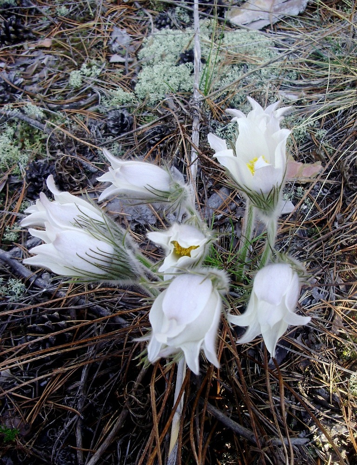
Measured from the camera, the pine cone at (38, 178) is 15.2 inches away.
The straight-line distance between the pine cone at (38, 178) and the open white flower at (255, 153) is 7.6 inches.
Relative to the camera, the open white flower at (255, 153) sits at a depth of 10.9 inches.
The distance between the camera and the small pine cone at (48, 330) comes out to 12.5 inches.
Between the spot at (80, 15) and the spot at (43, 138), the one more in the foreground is the spot at (43, 138).
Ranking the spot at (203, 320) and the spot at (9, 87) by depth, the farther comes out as the spot at (9, 87).
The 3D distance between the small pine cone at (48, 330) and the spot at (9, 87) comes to 9.7 inches.
